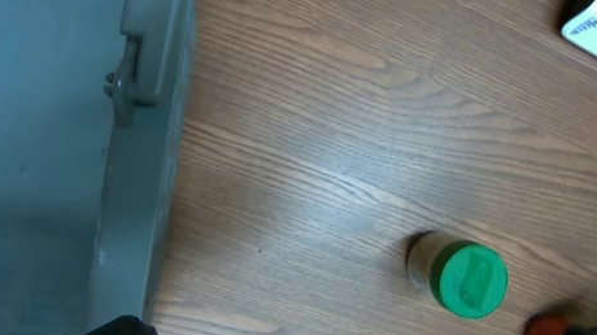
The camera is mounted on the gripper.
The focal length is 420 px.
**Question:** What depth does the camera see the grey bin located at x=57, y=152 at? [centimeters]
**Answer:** 35.9cm

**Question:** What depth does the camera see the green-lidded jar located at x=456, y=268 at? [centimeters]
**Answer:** 36.0cm

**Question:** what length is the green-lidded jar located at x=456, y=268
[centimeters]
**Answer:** 9.8cm

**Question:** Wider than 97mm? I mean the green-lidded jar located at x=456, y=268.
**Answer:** no

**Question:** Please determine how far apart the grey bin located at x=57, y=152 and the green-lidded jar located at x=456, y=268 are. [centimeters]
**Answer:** 35.6cm

